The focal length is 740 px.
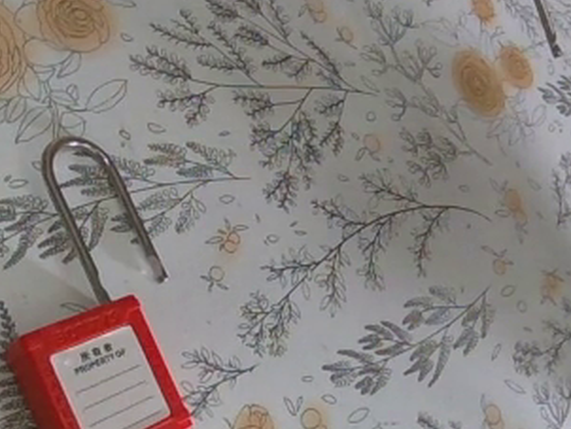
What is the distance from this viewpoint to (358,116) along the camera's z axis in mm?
338

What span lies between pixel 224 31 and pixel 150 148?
0.226ft

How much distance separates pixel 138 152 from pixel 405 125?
14.2 centimetres

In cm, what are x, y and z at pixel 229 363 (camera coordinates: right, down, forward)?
(-2.0, 5.3, 25.7)

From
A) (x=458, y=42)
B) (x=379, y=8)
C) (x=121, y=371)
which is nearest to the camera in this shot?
(x=121, y=371)

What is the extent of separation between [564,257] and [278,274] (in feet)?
0.614

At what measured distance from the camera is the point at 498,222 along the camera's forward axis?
0.371 metres

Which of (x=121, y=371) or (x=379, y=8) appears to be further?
(x=379, y=8)

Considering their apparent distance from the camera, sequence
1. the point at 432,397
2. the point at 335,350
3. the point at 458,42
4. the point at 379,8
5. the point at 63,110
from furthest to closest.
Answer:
the point at 458,42, the point at 379,8, the point at 432,397, the point at 335,350, the point at 63,110

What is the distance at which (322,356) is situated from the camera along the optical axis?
0.923ft

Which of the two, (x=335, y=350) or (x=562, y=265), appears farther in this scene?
(x=562, y=265)

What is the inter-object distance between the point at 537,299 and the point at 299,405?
0.160 metres

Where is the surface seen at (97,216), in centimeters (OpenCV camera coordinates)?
(-6.3, 0.1, 24.8)

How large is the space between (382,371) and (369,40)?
160 millimetres

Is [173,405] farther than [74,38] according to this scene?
No

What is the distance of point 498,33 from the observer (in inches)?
16.85

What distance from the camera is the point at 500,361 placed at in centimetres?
33.8

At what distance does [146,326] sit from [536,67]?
0.310 m

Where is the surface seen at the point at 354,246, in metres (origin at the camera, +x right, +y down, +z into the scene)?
(0.029, 0.014, 0.310)

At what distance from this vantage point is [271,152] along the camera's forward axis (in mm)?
302

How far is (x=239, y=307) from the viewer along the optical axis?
267mm

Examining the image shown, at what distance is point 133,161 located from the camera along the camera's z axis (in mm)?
263

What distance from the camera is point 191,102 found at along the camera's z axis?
287mm
